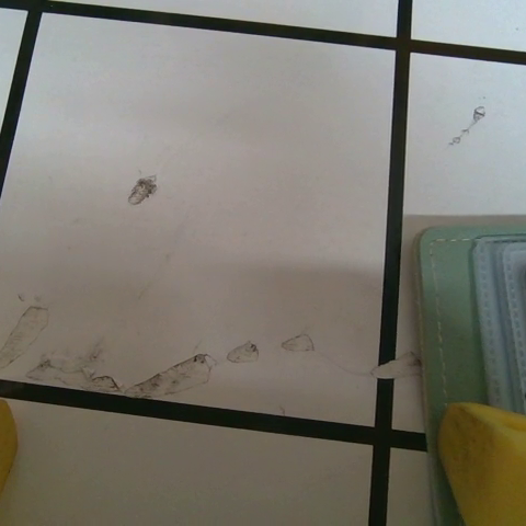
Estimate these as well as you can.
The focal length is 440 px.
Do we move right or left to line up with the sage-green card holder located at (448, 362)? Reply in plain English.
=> In the photo, the sage-green card holder located at (448, 362) is found to the right of the gripper.
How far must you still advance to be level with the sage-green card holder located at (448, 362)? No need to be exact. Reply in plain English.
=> The sage-green card holder located at (448, 362) lies ahead of the gripper tips, along the gripper axis, by 1 centimetre.
